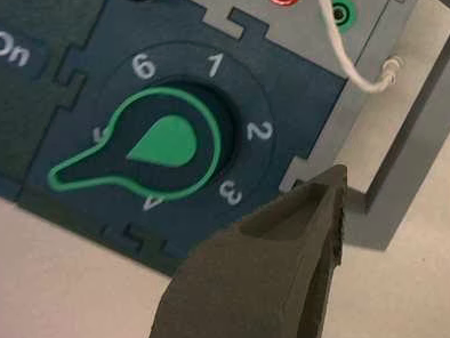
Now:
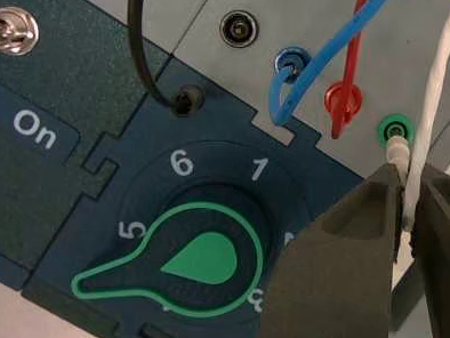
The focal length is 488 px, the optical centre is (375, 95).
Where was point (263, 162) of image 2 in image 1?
[218, 58]
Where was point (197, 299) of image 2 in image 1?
[162, 182]
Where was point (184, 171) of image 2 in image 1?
[147, 74]
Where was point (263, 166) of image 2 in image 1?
[218, 61]
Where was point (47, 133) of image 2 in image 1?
[20, 51]
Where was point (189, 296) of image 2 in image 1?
[154, 180]
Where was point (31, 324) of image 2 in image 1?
[53, 271]
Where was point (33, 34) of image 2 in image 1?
out of view
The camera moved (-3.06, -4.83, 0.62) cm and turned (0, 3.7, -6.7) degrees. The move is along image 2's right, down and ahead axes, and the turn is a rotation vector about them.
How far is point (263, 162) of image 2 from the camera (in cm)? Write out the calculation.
In image 1: (218, 58)
Lens distortion: small
Corrected for the turn = (218, 58) rotated by (0, -3.7, 6.7) degrees = (188, 37)
Parallax in y = 37 − 162 = -125 px
Pixels from centre = 37 − 95 = -58 px
Depth = (focal length × move down − pixels from centre × move ahead) ÷ parallax = (488 × (-4.83) − (-58) × 0.62) ÷ (-125) = (-2357.04 − (-35.96)) ÷ (-125) = -2321.08 ÷ (-125) = 18.6 cm
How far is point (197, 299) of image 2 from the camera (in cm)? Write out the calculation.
In image 1: (162, 182)
Lens distortion: small
Corrected for the turn = (162, 182) rotated by (0, -3.7, 6.7) degrees = (114, 157)
Parallax in y = 157 − 299 = -142 px
Pixels from centre = 157 − 95 = 62 px
Depth = (focal length × move down − pixels from centre × move ahead) ÷ parallax = (488 × (-4.83) − 62 × 0.62) ÷ (-142) = (-2357.04 − 38.44) ÷ (-142) = -2395.48 ÷ (-142) = 16.9 cm
